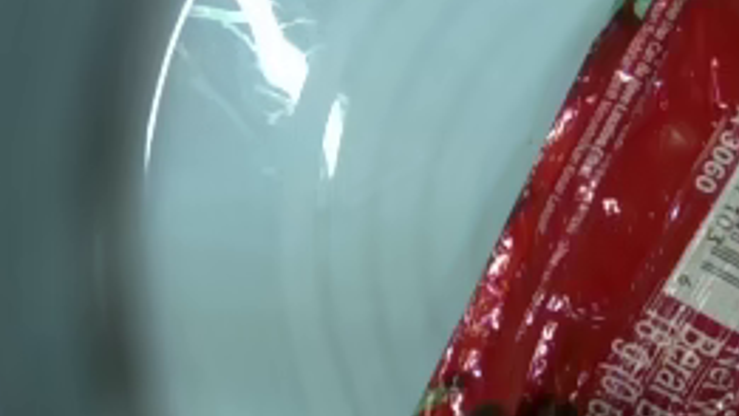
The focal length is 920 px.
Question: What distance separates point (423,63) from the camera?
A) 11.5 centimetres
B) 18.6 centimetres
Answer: A

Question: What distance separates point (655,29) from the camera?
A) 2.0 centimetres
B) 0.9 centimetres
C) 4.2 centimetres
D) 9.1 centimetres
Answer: D

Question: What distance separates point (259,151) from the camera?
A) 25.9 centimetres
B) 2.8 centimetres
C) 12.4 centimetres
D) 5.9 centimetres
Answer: C

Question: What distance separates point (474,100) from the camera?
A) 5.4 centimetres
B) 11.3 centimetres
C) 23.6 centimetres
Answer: B

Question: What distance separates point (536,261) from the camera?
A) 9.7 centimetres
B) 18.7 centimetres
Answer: A

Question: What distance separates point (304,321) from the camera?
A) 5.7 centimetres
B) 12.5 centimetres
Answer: B

